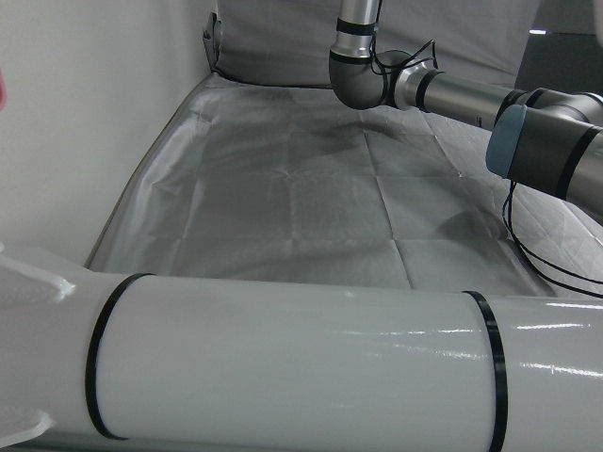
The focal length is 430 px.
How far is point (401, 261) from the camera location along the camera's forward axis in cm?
70.0

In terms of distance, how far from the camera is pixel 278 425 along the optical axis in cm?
27.9

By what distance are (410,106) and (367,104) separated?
0.323 ft

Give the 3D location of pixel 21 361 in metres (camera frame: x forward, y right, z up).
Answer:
(0.287, -0.186, -0.090)

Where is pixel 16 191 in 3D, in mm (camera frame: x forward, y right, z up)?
(483, -319, 38)

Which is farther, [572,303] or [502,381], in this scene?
[572,303]

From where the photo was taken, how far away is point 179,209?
764 millimetres

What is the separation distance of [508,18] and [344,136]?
65.6cm

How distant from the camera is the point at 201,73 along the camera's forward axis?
1180 millimetres

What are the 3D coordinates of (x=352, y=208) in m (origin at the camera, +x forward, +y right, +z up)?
(0.808, 0.093, 0.032)

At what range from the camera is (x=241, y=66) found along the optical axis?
133.7 cm

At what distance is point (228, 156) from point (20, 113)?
0.474 metres

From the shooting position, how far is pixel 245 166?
902 mm

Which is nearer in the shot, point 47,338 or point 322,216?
point 47,338

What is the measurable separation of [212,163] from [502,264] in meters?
0.580

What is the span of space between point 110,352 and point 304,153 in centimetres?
73.3

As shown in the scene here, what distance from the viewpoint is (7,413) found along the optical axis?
28.5 cm

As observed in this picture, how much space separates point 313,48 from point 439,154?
0.577 metres

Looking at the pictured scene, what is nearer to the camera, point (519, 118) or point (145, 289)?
point (145, 289)

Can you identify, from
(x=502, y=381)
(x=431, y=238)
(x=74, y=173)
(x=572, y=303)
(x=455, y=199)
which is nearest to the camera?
(x=502, y=381)

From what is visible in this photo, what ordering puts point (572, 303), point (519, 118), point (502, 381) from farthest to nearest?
point (519, 118) → point (572, 303) → point (502, 381)

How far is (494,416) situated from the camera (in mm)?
272

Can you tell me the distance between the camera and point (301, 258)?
27.29 inches
